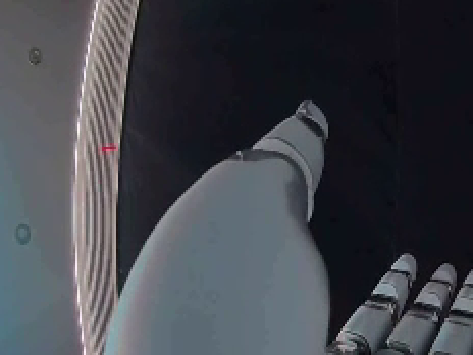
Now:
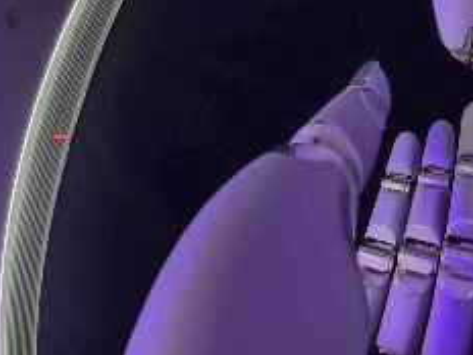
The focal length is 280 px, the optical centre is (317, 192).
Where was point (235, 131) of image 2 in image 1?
[281, 98]
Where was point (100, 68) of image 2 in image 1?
[133, 69]
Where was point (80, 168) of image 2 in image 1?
[133, 170]
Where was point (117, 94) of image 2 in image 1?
[155, 90]
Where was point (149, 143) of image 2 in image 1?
[197, 130]
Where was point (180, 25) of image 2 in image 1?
[203, 3]
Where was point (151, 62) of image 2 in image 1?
[182, 48]
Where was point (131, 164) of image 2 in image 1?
[182, 154]
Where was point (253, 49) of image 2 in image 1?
[284, 8]
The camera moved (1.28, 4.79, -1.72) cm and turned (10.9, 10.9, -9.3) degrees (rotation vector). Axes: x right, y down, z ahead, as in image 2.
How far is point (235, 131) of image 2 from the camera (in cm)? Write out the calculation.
In image 1: (281, 98)
Lens distortion: too large to triangulate
Depth by eye ≈ 77.7 cm
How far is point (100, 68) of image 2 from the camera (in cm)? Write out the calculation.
In image 1: (133, 69)
Lens distortion: too large to triangulate
Depth by eye ≈ 105.1 cm
